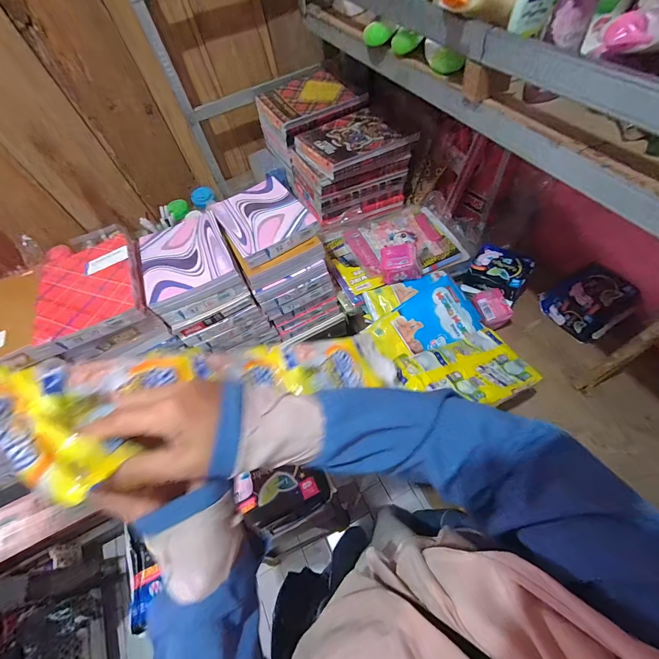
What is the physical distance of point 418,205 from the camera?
880 mm

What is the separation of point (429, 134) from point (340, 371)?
68.3cm

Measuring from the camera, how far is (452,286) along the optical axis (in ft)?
2.068

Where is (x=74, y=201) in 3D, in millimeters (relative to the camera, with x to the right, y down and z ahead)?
(-756, -378, 915)

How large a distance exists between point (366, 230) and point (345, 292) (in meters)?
0.194

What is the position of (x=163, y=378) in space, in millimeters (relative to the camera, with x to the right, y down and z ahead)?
(-158, 47, 294)

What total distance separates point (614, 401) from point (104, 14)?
1.372 meters

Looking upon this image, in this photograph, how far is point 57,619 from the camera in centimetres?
88.9

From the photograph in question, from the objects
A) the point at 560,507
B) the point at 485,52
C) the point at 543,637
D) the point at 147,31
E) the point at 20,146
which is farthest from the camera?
the point at 20,146

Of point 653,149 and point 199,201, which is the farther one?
point 199,201

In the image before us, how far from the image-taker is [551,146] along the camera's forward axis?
14.71 inches

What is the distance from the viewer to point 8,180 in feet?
2.671

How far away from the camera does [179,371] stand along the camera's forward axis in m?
0.309

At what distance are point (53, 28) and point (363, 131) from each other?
715mm

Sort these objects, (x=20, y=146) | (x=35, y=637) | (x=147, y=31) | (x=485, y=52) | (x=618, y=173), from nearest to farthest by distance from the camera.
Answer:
(x=618, y=173) < (x=485, y=52) < (x=147, y=31) < (x=20, y=146) < (x=35, y=637)

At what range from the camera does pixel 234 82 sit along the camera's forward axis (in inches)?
34.69

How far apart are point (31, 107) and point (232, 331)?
2.427 feet

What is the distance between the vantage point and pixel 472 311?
2.094 feet

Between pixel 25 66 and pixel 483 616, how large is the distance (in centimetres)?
121.3

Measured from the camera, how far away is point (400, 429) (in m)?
0.262

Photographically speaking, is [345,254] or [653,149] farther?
[345,254]

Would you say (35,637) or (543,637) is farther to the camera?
(35,637)

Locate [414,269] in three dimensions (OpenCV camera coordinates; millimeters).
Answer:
(184, -131, 672)
